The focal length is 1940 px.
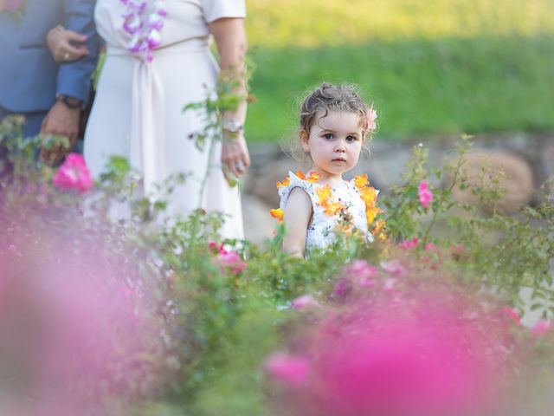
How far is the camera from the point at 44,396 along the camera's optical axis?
3855 millimetres

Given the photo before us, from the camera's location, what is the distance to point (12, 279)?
4152 millimetres

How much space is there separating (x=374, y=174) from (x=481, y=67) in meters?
3.04

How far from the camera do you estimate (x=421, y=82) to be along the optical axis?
16.7 metres

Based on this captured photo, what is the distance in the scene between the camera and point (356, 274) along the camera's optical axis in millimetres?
4242

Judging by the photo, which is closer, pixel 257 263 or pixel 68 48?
pixel 257 263

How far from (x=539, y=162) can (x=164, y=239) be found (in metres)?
10.9

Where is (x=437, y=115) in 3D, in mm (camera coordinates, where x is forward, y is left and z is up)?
(15891, -1315, 755)

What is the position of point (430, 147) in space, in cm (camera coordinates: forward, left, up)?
(1490, -118, 46)

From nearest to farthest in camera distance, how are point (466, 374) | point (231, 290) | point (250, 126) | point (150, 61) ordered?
point (466, 374)
point (231, 290)
point (150, 61)
point (250, 126)

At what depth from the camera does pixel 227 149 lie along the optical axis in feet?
23.1

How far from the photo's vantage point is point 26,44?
745 cm

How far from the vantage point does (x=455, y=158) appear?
6719mm

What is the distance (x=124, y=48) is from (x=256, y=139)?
7.66m

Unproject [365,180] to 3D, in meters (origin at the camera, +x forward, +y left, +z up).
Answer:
(6.19, -0.28, 0.09)

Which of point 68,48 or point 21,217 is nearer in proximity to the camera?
point 21,217

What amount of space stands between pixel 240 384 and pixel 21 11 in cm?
406

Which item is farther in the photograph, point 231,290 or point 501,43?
point 501,43

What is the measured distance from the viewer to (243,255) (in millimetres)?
5145

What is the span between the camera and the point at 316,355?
3727 millimetres

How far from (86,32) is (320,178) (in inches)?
67.4

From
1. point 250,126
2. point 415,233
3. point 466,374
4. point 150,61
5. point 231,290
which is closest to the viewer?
point 466,374

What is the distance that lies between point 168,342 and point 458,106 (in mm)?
12437
